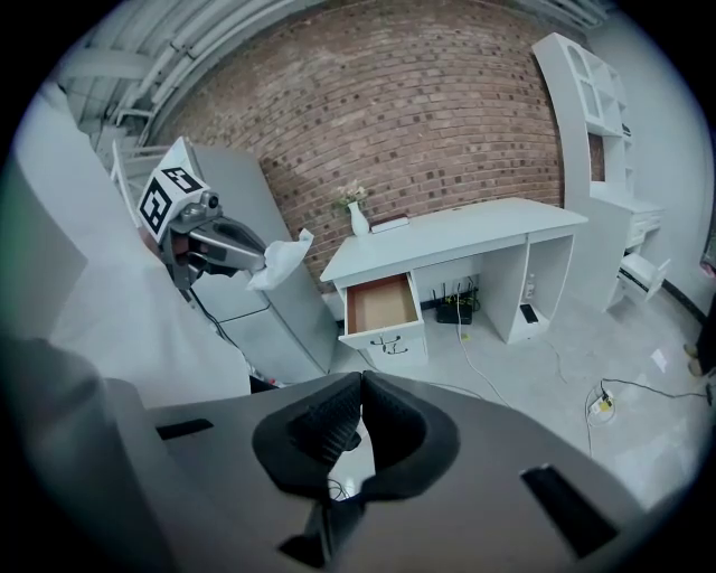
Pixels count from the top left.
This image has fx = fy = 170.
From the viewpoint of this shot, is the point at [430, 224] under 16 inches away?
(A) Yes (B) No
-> B
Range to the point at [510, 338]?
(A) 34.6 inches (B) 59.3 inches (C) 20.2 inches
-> A
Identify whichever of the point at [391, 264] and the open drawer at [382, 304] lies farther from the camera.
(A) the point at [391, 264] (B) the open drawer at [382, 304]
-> B
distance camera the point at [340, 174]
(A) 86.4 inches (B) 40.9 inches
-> B
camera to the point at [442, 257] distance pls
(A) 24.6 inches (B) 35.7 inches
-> A
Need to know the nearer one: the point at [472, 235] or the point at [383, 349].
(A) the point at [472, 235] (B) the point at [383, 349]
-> A
